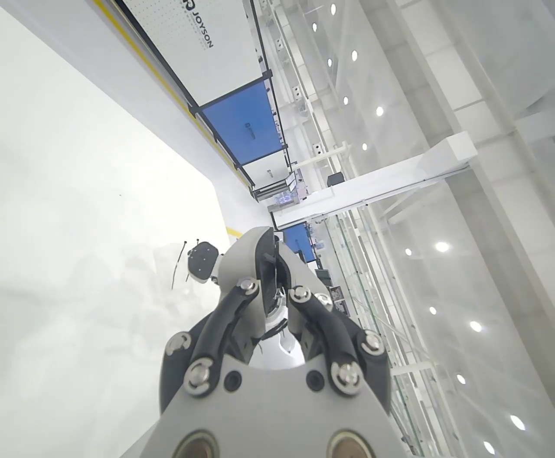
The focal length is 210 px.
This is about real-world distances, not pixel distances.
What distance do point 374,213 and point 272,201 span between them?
256.8 centimetres

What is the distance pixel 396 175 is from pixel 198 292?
3428mm

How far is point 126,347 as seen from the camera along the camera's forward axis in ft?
0.896

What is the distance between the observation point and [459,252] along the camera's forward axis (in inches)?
117.18

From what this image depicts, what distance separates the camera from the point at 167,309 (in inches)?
14.36

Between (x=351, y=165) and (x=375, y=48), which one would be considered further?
(x=351, y=165)

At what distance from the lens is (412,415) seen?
171.12 inches

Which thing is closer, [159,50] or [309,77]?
[159,50]

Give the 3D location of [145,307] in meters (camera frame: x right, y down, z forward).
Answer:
(-0.211, 0.112, 0.324)

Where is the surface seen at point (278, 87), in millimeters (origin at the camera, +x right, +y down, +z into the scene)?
(132, -3872, 4939)

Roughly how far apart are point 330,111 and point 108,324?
6.050m

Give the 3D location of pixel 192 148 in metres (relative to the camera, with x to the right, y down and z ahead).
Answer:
(-0.741, -0.834, 1.788)

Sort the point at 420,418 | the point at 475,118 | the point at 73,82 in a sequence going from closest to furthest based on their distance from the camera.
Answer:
the point at 73,82, the point at 475,118, the point at 420,418

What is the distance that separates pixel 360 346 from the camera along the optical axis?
0.071m

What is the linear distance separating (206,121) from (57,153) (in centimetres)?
229.3

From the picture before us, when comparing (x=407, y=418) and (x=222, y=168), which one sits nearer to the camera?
(x=222, y=168)

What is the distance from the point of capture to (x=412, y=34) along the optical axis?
8.202 feet

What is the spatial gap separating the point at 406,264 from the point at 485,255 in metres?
1.612

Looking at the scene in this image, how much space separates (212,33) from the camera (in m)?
1.485

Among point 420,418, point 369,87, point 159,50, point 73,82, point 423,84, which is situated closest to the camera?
point 73,82

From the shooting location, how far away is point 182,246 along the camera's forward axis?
467 millimetres

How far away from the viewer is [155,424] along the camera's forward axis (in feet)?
0.884

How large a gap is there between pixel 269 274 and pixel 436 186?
159.70 inches
